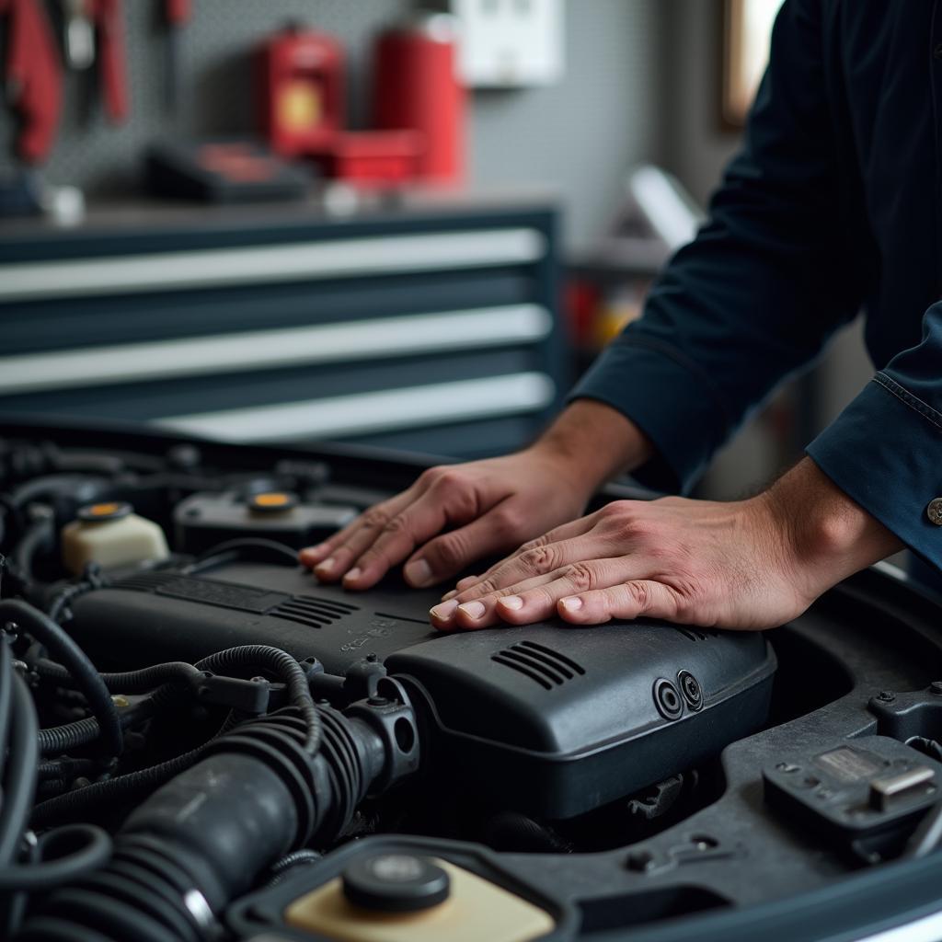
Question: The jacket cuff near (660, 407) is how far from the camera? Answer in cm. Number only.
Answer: 143.8

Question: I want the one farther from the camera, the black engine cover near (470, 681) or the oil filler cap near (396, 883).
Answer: black engine cover

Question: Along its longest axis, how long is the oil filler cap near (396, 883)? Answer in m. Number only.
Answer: 0.048

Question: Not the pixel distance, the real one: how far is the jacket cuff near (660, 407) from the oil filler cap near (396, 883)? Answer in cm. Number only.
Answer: 63.7

